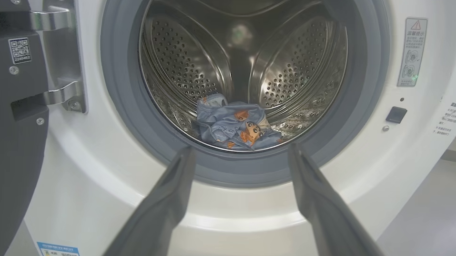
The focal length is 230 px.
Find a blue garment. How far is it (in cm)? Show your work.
Location: (234, 125)
Edge pixels: (197, 113), (281, 138)
Apparent size = sqrt((281 - 197)^2 + (138 - 113)^2) = 88 px
Actual size: about 16.7 cm
Depth = focal length * actual size / apparent size = 230 * 16.7 / 88 = 43.6 cm
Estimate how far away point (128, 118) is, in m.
0.285
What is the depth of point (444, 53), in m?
0.262
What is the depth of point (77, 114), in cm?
27.7
